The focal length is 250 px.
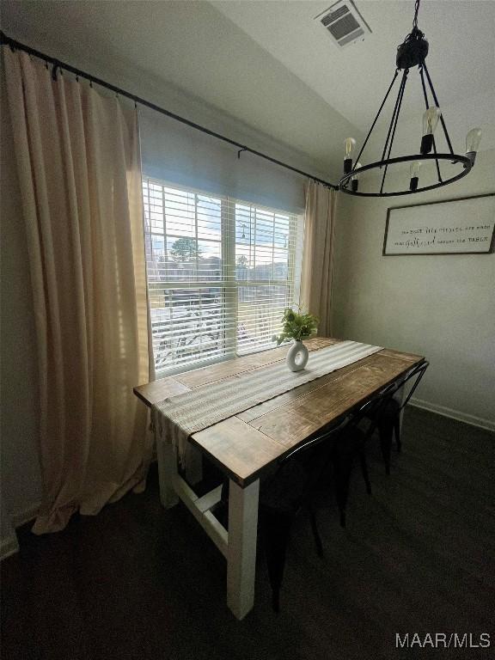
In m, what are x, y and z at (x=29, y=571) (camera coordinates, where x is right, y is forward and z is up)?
(-1.04, 1.19, -1.16)

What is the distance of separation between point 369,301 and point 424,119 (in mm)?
2288

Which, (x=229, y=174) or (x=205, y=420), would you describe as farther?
(x=229, y=174)

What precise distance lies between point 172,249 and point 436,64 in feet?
6.35

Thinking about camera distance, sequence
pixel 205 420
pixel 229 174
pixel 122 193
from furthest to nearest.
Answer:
pixel 229 174, pixel 122 193, pixel 205 420

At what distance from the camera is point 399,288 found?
279 cm

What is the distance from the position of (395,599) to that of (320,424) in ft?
2.76

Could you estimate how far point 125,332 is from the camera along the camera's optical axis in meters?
1.54

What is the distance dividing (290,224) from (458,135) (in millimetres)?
1511

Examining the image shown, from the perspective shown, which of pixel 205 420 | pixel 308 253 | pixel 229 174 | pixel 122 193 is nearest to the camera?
pixel 205 420

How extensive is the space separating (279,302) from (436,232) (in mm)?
1703

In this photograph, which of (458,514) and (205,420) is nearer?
(205,420)

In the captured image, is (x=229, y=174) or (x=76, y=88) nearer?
(x=76, y=88)

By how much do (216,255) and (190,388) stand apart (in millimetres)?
1164

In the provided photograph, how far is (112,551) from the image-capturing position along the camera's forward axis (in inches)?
50.4

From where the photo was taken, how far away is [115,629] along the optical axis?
997 millimetres

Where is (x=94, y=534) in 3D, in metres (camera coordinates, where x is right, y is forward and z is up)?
(-0.83, 1.35, -1.12)

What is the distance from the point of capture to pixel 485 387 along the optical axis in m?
2.36

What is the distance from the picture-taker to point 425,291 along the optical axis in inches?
103

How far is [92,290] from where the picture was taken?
54.8 inches

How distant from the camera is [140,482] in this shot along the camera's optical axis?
1651mm

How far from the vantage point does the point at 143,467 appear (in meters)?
1.68

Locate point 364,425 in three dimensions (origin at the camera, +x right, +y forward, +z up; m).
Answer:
(0.95, 2.01, -0.78)
